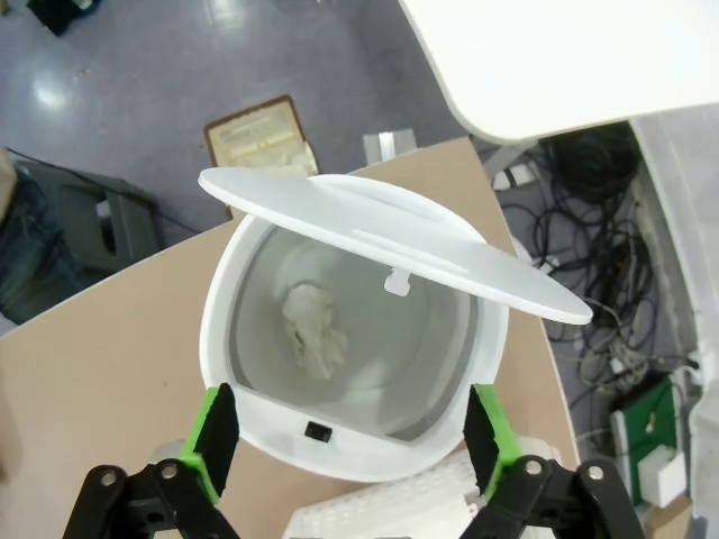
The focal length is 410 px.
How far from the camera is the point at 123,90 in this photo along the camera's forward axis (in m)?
1.19

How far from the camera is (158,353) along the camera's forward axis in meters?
0.30

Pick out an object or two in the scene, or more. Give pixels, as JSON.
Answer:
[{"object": "bin", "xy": [444, 338]}]

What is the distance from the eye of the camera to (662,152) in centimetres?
104.5

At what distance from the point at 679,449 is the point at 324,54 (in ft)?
5.70

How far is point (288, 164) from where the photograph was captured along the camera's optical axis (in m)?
1.10

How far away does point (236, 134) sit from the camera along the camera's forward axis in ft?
3.37

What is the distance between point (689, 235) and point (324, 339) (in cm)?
136.3

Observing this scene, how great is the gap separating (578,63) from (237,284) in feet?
1.24

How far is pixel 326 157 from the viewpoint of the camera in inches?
47.66

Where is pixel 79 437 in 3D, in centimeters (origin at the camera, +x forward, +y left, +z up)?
(29.8, 26.4, -14.9)

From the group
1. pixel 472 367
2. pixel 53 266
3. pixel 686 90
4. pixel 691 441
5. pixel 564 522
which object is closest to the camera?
pixel 564 522

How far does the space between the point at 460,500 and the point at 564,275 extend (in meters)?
1.06

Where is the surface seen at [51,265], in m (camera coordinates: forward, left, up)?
(0.563, 0.535, 0.023)

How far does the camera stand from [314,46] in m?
1.22

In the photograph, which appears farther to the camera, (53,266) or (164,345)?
(53,266)

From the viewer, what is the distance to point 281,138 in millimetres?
1072

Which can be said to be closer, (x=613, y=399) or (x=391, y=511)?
(x=391, y=511)
